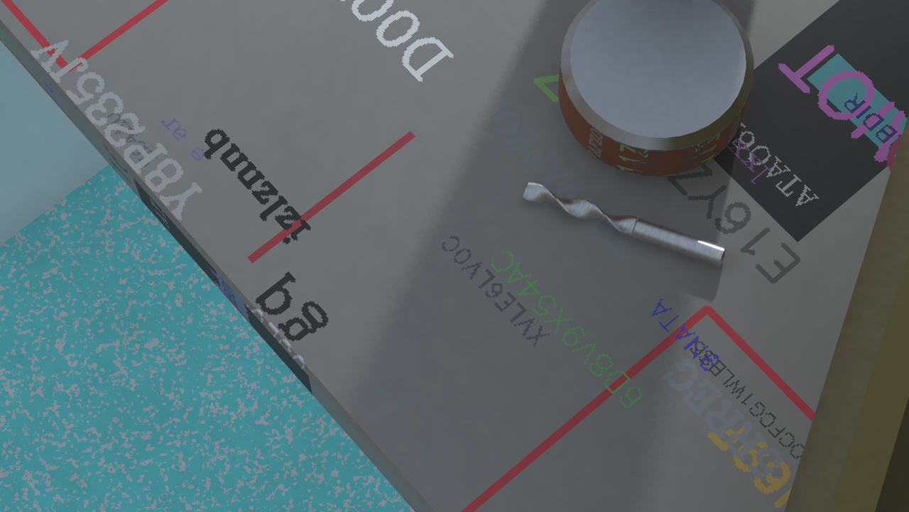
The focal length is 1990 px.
Looking at the spot at <663, 134> and the spot at <343, 444>, the camera sits closer to the spot at <663, 134>.
The straight-line distance between the can at <655, 82> and the spot at <612, 92> is 1.9 cm.
In camera coordinates, the spot at <466, 426> has a depth of 84.2 cm.
From the lens, the can at <655, 82> is about 86.5 cm away.
